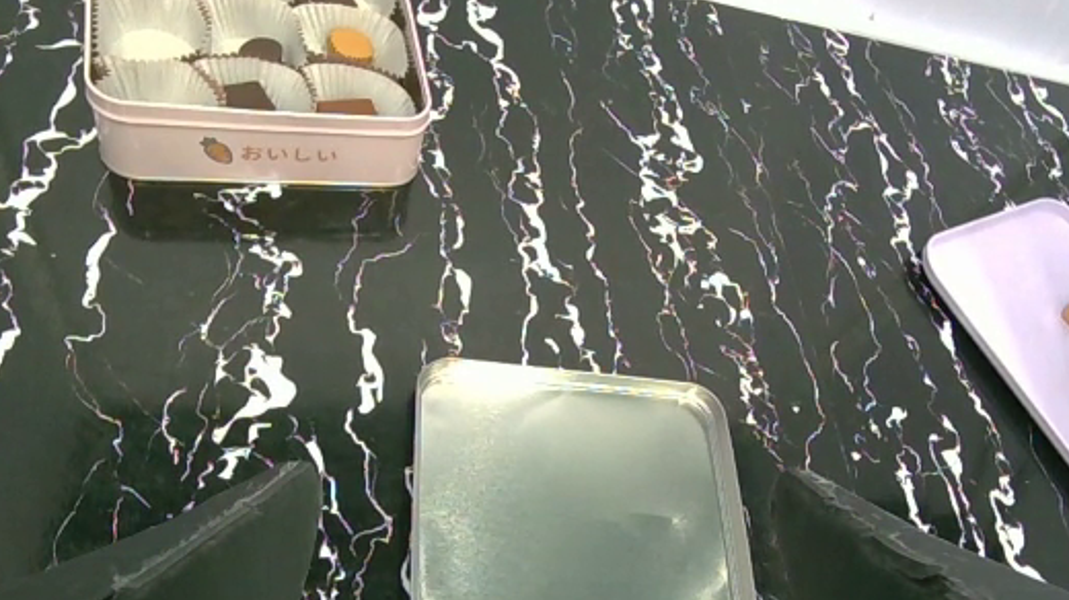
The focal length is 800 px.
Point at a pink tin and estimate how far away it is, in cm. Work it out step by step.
Position in the image: (153, 140)
Opposite edges: (88, 33), (418, 43)
Apparent span = √((418 − 88)² + (43 − 33)²) = 330 px
Actual span ≈ 18.7 cm
Distance = focal length × actual span / apparent span = 800 × 18.7 / 330 = 45.3 cm
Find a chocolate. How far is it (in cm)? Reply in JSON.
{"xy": [249, 89], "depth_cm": 47.4}
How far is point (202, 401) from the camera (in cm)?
40.1
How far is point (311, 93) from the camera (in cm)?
47.7
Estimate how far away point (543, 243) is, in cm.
52.0
